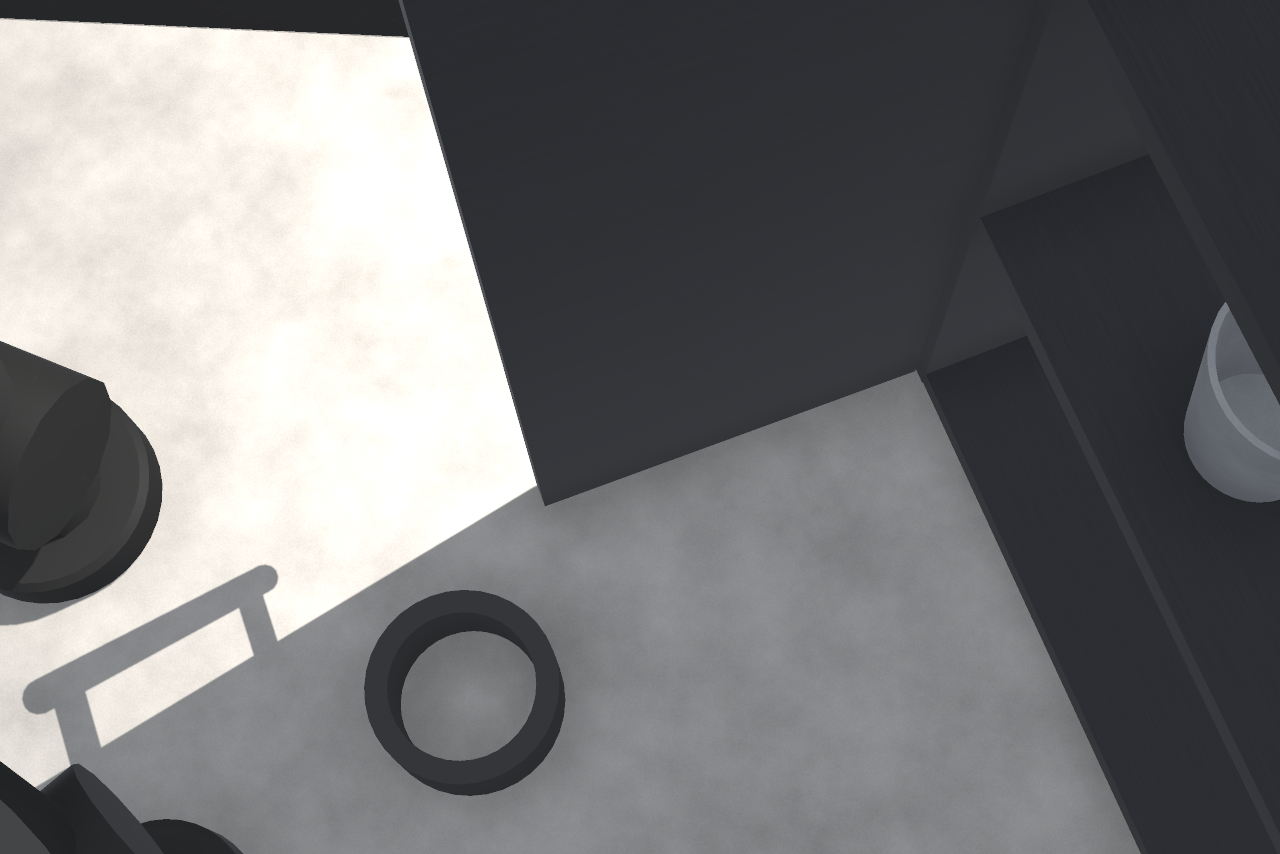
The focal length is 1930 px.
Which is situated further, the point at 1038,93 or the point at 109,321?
the point at 109,321

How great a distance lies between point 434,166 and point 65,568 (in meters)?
0.309

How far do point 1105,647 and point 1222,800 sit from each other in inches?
3.77

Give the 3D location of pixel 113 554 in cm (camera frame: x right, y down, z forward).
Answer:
(-27.9, 6.8, 102.1)

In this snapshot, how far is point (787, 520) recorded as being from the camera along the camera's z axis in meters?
1.049

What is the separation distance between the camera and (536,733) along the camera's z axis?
38.18 inches

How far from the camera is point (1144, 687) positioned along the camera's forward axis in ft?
3.290

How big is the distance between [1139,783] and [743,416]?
0.915 feet

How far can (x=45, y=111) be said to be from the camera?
1.137m

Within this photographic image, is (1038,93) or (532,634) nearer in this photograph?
(1038,93)

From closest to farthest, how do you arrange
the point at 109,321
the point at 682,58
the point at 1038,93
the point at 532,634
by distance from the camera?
the point at 682,58 < the point at 1038,93 < the point at 532,634 < the point at 109,321

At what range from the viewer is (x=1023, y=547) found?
1027 millimetres

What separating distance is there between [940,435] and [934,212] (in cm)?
23.7

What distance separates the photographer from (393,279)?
109.9cm

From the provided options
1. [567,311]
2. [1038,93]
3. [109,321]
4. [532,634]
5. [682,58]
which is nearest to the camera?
[682,58]

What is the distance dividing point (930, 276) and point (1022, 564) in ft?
0.608

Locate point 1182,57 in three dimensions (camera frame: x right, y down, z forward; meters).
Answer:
(0.181, -0.123, 0.643)

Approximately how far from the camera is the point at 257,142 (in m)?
1.127

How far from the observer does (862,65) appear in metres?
0.686

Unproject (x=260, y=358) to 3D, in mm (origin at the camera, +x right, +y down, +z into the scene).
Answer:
(-214, -39, 1086)

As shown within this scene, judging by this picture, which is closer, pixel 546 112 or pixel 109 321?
pixel 546 112

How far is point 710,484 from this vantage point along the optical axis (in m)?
1.057

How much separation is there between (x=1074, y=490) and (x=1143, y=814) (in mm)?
174
